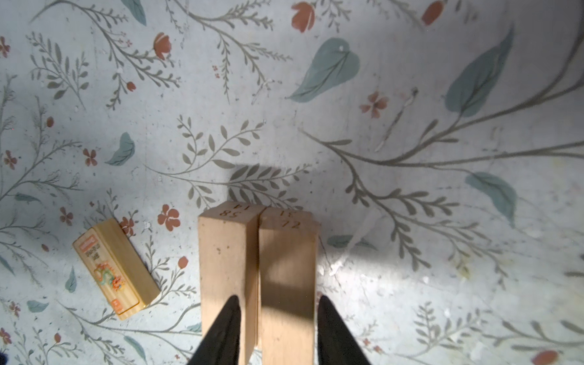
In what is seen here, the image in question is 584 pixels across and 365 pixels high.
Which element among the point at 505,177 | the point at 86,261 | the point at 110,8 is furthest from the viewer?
the point at 86,261

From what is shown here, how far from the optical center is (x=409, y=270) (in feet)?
0.371

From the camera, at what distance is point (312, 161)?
11.2 cm

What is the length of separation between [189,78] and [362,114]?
9.2 centimetres

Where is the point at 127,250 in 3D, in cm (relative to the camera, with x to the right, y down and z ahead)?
(-11.2, 4.3, 14.4)

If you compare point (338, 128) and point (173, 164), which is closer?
point (338, 128)

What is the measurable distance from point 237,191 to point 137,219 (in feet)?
0.254

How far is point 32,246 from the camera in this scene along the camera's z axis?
172 millimetres

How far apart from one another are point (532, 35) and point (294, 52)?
0.296 feet

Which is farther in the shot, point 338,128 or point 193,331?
point 193,331

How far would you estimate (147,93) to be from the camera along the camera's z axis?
0.124 m

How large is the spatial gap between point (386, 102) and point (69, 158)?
0.668 ft

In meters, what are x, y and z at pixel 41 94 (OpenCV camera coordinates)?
(-0.171, -0.056, 0.140)

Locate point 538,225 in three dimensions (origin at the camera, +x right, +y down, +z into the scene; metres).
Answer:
(0.103, 0.017, 0.099)

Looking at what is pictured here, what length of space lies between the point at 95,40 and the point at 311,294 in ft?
0.583

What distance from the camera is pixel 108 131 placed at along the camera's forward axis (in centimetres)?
13.4

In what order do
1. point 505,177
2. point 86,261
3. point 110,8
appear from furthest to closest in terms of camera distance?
point 86,261, point 110,8, point 505,177

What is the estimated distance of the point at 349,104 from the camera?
0.104m

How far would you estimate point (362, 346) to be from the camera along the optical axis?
4.97 inches

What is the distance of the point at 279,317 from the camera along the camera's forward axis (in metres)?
0.099

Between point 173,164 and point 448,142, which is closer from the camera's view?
point 448,142

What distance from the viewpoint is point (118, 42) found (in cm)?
12.1

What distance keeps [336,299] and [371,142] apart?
0.268 feet
